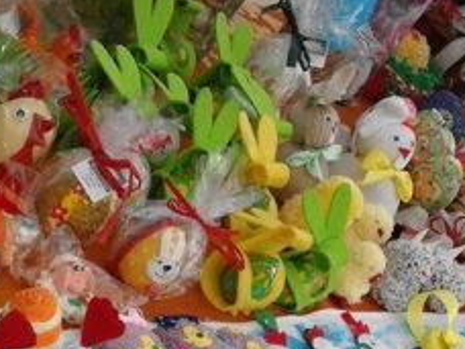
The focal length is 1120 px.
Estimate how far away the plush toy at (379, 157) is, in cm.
124.9
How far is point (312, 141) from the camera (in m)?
1.242
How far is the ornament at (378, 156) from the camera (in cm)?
124.9
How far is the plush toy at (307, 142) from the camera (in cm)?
128.0
